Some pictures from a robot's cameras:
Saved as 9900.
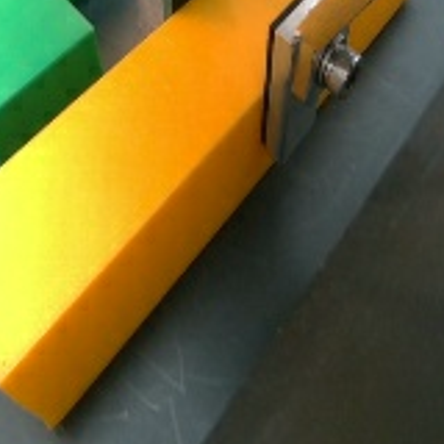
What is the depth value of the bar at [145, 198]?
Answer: 10.5 centimeters.
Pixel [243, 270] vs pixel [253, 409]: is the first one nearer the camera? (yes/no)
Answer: No.
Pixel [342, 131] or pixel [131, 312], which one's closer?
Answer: Pixel [131, 312].
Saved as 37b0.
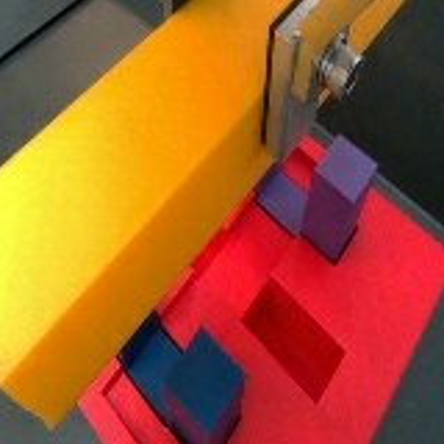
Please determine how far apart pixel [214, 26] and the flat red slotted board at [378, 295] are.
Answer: 21.8 centimeters.
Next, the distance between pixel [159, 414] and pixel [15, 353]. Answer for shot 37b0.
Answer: 20.5 centimeters.
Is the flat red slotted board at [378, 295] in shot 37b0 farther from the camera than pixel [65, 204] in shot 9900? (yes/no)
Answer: Yes.
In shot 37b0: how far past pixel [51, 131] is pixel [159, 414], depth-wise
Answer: 17.0 centimeters.
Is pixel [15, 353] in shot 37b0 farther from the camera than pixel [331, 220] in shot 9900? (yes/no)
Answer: No.
